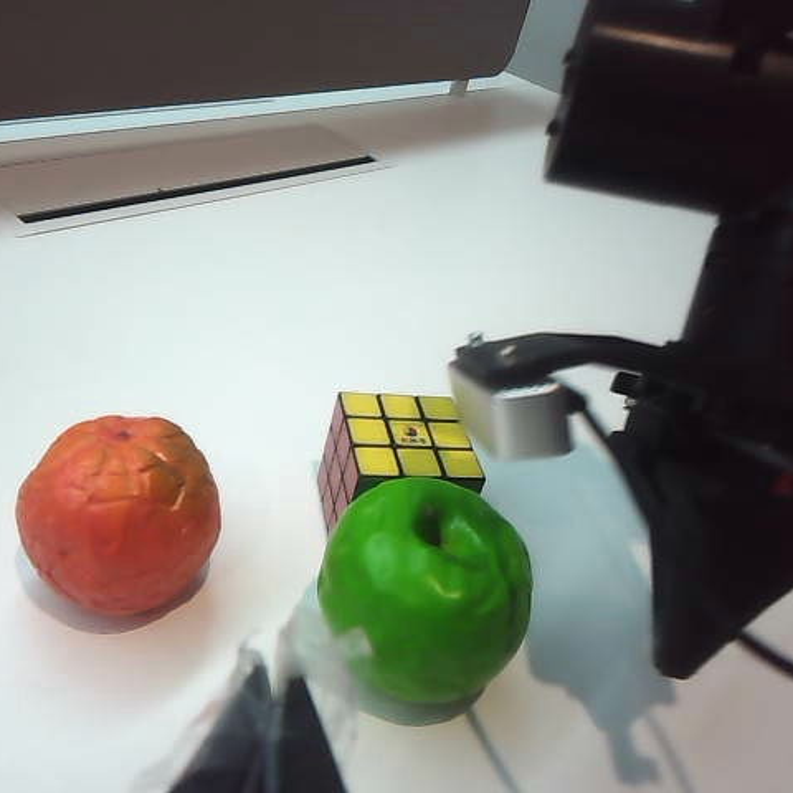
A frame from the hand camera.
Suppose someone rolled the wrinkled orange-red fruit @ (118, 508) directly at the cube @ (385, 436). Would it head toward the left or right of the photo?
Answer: right
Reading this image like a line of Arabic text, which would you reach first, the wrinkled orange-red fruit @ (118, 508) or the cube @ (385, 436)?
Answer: the cube
